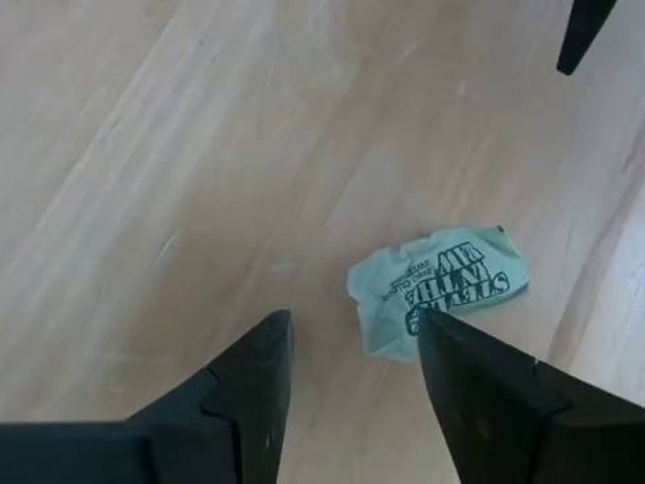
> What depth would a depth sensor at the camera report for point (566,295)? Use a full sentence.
The camera depth at point (566,295) is 0.132 m.
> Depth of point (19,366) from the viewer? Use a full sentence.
Point (19,366) has a depth from the camera of 0.089 m.
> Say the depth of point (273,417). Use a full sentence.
From the lens, point (273,417) is about 0.082 m away.
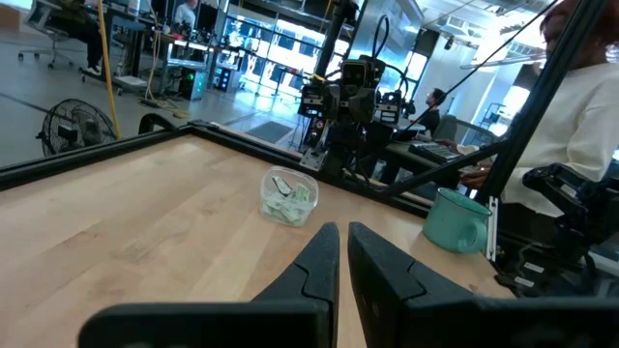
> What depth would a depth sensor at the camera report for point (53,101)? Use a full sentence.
The camera depth at point (53,101) is 2.955 m.
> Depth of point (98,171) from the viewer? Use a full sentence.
Point (98,171) has a depth from the camera of 0.457 m.
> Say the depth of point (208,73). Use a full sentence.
From the lens, point (208,73) is about 5.031 m away.
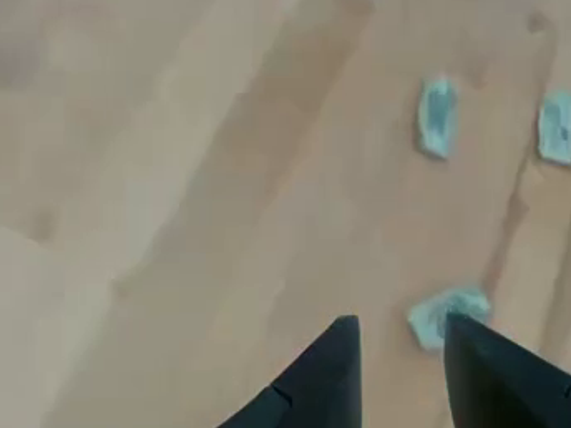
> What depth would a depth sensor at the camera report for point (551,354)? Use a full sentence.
The camera depth at point (551,354) is 0.312 m.
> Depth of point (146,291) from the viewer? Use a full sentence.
Point (146,291) has a depth from the camera of 0.288 m.
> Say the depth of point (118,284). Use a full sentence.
From the lens, point (118,284) is about 0.287 m away.
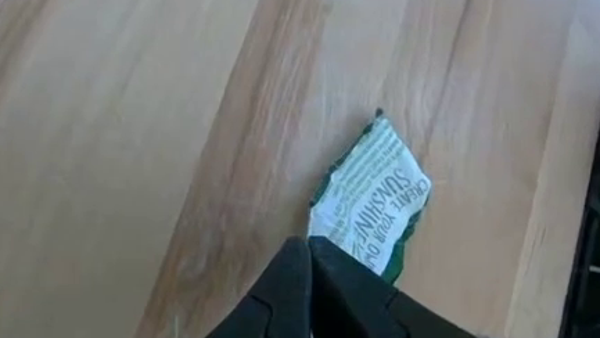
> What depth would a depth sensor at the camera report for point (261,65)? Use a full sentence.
The camera depth at point (261,65) is 0.105 m.
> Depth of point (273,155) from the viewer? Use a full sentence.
Point (273,155) has a depth from the camera of 0.108 m.
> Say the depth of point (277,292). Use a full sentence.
From the lens, point (277,292) is about 0.075 m away.
